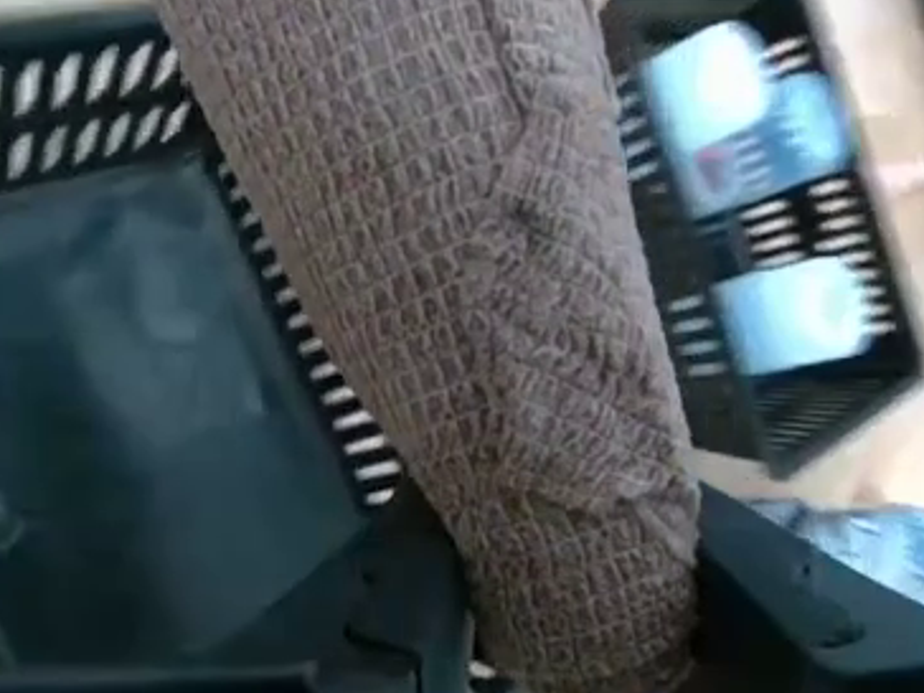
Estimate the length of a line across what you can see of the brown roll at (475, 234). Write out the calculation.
Real span ~ 3.3 cm
Opposite edges: (310, 314), (624, 164)
Apparent span = sqrt((624 - 310)**2 + (314 - 164)**2) = 348 px
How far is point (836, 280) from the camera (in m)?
0.255
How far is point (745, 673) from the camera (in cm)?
6.8
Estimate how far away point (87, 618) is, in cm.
17.3
